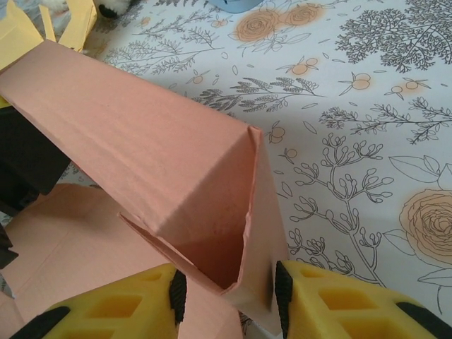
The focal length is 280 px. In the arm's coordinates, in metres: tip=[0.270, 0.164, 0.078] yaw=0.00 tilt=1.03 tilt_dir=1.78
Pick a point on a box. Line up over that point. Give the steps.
Box: pixel (212, 212)
Where the gripper would land: (231, 274)
Offset right in the picture ≈ 0.004 m
Offset up in the picture ≈ 0.012 m
Picture right, in the arm's axes = (cos(yaw), sin(yaw)) = (cos(0.00), sin(0.00)) = (1.000, 0.000)
Picture up, in the arm's axes = (-sin(yaw), cos(yaw)) = (0.000, 1.000)
Move = offset right * picture right + offset up * picture up = 0.004 * (1.000, 0.000) + 0.012 * (0.000, 1.000) = (0.004, 0.012) m
Target = tip + move = (0.270, 0.164) + (0.004, 0.012) = (0.274, 0.176) m
Distance to move = sqrt(0.004^2 + 0.012^2) = 0.013 m
Lined up before the move (within 0.02 m)? 0.013 < 0.02, so yes
